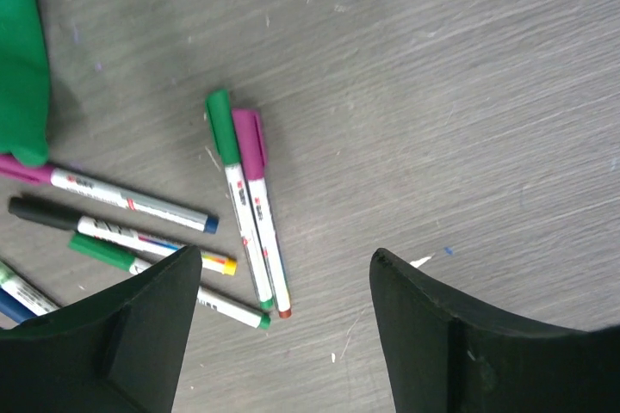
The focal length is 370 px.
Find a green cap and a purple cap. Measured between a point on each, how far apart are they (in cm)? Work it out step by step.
Green cap: pixel (217, 101), depth ~ 20.4 cm
Purple cap: pixel (247, 120), depth ~ 20.9 cm
Gap in the image plane ~ 1.9 cm
Depth gap = 20.9 - 20.4 = 0.5 cm
Straight-line distance = sqrt(gap in the image plane**2 + depth gap**2) = sqrt(1.9**2 + 0.5**2) = 2.0 cm
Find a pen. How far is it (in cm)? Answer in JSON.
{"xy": [1, 163], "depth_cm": 21.0}
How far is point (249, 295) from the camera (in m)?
0.26
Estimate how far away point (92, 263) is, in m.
0.25
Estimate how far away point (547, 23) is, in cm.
20.5
